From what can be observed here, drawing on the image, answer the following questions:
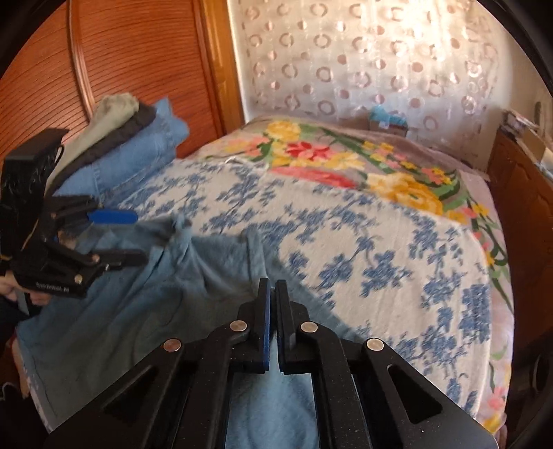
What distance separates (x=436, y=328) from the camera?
11.5 cm

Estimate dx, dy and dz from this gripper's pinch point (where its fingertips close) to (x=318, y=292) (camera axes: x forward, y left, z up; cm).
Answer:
(2.9, -3.6, -1.3)

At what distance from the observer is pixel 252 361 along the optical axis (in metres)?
0.06

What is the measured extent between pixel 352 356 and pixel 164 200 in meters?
0.29

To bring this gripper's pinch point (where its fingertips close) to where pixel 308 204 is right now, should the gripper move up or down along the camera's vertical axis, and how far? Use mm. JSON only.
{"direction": "up", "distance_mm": 63}

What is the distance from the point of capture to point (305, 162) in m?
0.84

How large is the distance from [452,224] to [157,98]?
1.12 meters

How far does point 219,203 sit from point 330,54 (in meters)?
1.79

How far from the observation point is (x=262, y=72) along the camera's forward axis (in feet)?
5.34

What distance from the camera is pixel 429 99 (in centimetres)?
107.8

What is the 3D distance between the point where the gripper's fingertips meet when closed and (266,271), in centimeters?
4.3

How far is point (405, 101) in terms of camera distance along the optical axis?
1.22m

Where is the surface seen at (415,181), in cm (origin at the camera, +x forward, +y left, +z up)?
(69.8, -58.5, 19.2)

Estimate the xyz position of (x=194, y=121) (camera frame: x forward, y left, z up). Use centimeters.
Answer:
(101.4, 41.8, 59.1)

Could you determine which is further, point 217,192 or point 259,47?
point 259,47

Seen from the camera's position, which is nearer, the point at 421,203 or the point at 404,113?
the point at 421,203

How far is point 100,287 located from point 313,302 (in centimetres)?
21.2

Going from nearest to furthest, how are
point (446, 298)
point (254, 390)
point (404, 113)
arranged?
point (254, 390)
point (446, 298)
point (404, 113)

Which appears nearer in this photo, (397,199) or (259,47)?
(397,199)

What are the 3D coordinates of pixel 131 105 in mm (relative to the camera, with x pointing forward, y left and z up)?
(232, 210, 187)

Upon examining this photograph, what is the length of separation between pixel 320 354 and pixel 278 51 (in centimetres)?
211.2

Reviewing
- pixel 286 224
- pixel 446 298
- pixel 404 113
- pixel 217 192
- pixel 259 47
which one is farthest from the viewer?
pixel 259 47

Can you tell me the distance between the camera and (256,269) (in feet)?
0.55

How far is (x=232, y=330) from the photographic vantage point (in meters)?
0.07

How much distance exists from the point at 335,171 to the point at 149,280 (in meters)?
0.76

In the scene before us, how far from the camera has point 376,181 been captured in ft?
2.34

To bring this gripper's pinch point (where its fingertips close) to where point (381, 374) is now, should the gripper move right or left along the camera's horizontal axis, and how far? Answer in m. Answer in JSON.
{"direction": "right", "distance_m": 0.034}
